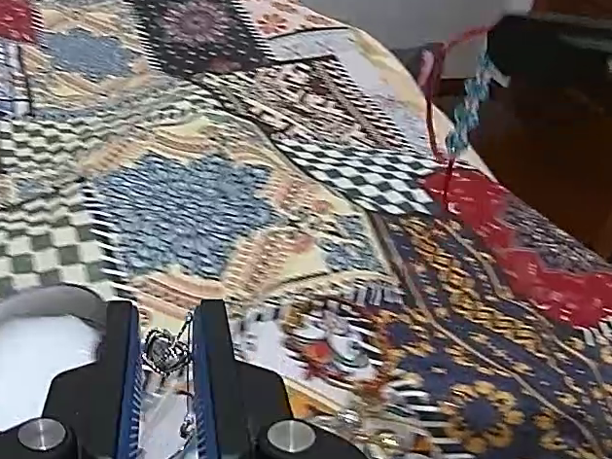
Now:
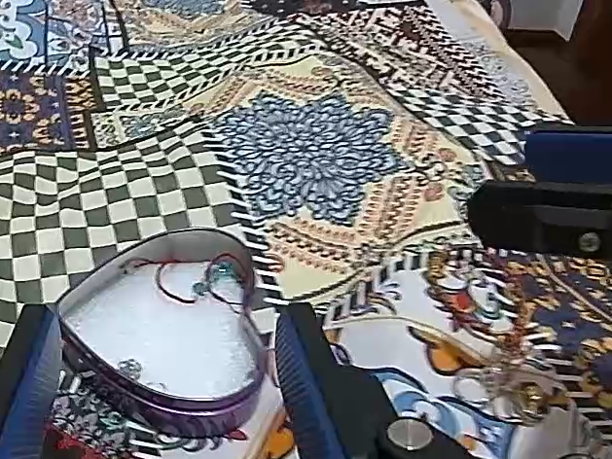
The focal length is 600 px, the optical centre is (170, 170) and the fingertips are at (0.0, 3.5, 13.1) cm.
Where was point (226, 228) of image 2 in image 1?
[93, 283]
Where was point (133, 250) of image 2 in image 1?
[1, 305]
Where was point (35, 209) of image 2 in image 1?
out of view
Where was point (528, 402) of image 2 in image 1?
[384, 449]
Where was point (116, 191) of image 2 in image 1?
out of view
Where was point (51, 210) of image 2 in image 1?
out of view
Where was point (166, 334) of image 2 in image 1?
[25, 383]
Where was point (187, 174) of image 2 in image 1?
[63, 233]
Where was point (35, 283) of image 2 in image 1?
out of view
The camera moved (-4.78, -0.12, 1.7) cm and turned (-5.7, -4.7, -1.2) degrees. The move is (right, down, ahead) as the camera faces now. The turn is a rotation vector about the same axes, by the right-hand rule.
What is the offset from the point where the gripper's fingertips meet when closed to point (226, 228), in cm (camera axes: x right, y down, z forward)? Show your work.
Same point in image 1: (93, 283)
Lens distortion: small
Without the rotation = (93, 283) rotated by (5.7, 4.7, 1.2) degrees = (142, 220)
Parallax in x = 142 − 226 = -84 px
Pixels from centre = 142 − 170 = -28 px
Depth = (focal length × move right − pixels from centre × move ahead) / parallax = (600 × (-4.78) − (-28) × 1.7) / (-84) = (-2868 − (-47.6)) / (-84) = -2820.4 / (-84) = 33.6 cm
Right of the camera = (x − centre x) × depth / focal length = (226 − 170) × 33.6 / 600 = 3.1 cm
Down from the camera = (y − centre y) × depth / focal length = (228 − 170) × 33.6 / 600 = 3.2 cm
From the fingertips = (right, down, depth) − fingertips = (3.1, 3.2, 33.6) − (0.0, 3.5, 13.1) = (3.1, -0.3, 20.5) cm
Between the fingers? no
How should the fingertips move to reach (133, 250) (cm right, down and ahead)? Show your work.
Same point in image 1: (1, 305)
Lens distortion: too large to triangulate
Estimated depth ≈ 29.7 cm
Right of the camera = (x − centre x) × depth / focal length = (133 − 170) × 29.7 / 600 = -1.8 cm
Down from the camera = (y − centre y) × depth / focal length = (250 − 170) × 29.7 / 600 = 4.0 cm
From the fingertips = (right, down, depth) − fingertips = (-1.8, 4.0, 29.7) − (0.0, 3.5, 13.1) = (-1.8, 0.5, 16.6) cm
Between the fingers? no
